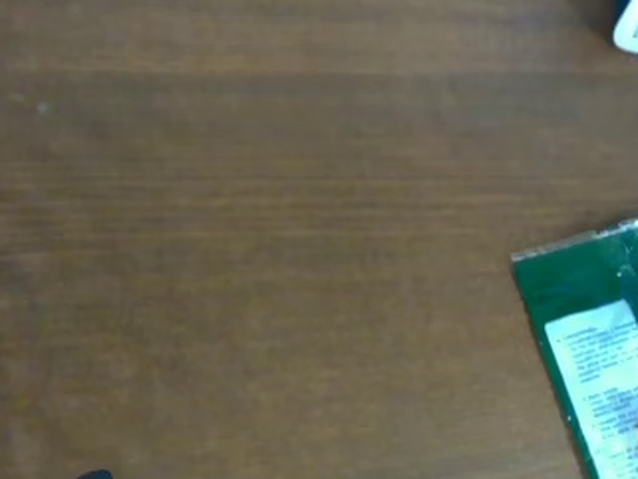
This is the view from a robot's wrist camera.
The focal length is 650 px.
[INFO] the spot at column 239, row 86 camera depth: 395 mm
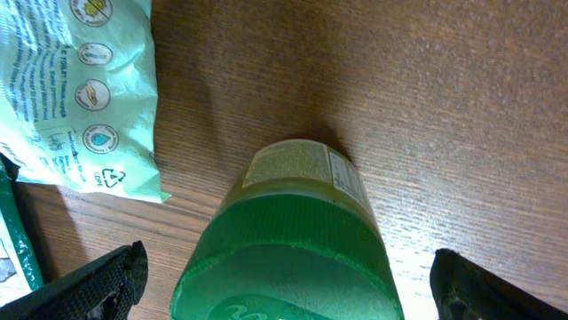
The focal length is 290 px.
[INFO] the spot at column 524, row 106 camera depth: 132 mm
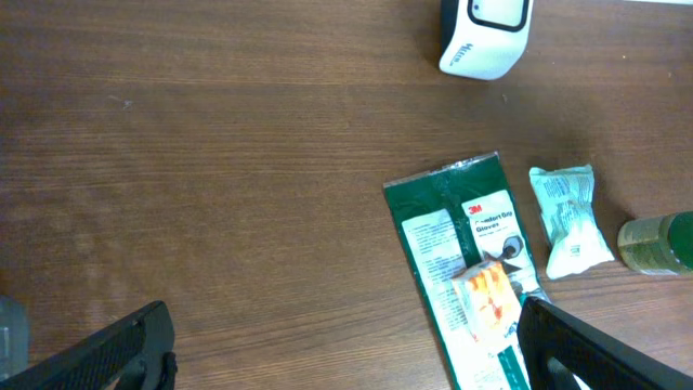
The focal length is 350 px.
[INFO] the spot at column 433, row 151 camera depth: 406 mm
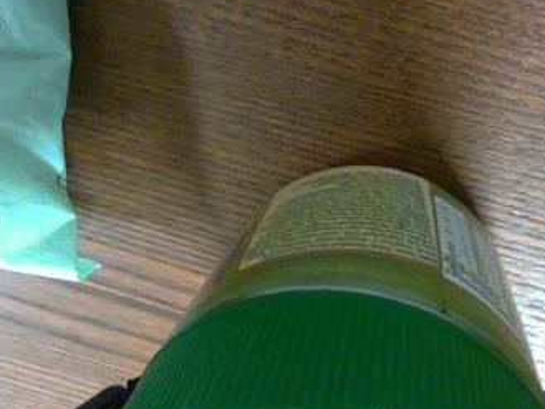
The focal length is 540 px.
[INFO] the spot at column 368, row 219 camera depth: 91 mm
